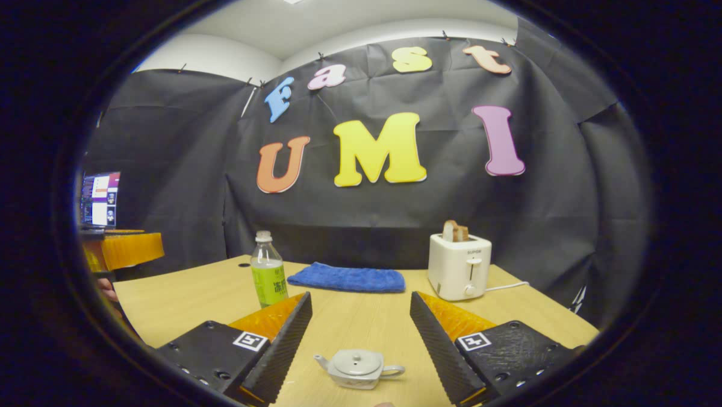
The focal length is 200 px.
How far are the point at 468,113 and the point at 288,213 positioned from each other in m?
0.880

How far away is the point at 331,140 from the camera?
788mm

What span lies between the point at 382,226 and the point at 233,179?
86.5 centimetres

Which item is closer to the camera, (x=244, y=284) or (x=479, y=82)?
(x=244, y=284)

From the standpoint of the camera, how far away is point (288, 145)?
2.854 ft

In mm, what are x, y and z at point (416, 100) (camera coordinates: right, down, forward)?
(226, -484, 670)

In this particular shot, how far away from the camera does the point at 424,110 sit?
0.652 m

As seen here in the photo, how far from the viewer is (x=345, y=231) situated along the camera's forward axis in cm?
71.8

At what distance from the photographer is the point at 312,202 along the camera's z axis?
0.773 metres

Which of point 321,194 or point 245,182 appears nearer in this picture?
point 321,194

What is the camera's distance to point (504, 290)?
367 millimetres

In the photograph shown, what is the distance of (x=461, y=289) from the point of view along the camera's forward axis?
1.201 feet

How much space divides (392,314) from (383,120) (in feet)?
2.459

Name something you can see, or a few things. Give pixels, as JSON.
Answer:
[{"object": "teapot", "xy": [357, 368]}]

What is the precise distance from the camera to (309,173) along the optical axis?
31.37 inches

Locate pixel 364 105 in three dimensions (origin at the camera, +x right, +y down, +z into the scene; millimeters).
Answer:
(12, -491, 748)

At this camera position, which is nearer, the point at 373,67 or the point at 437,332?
the point at 437,332

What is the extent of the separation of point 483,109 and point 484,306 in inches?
28.13
